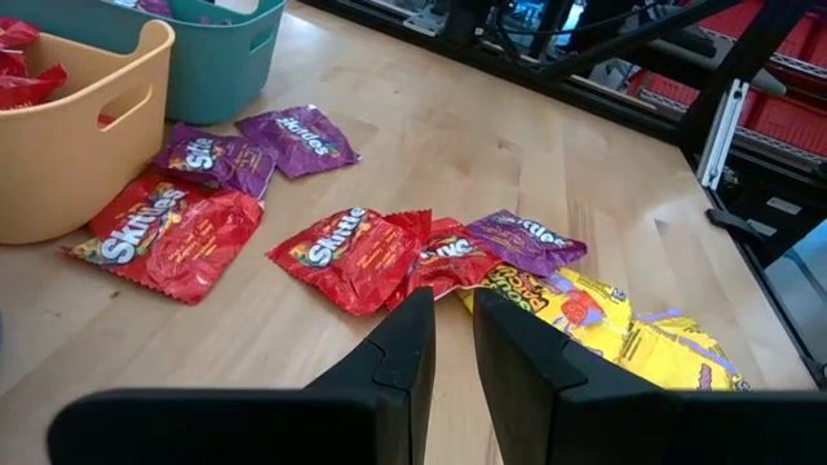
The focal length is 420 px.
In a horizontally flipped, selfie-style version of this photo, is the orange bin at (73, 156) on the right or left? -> right
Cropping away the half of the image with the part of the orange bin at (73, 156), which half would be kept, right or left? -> right
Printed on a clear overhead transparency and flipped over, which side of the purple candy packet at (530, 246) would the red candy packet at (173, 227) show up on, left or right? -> right
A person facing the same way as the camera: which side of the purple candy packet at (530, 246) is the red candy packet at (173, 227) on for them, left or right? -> left
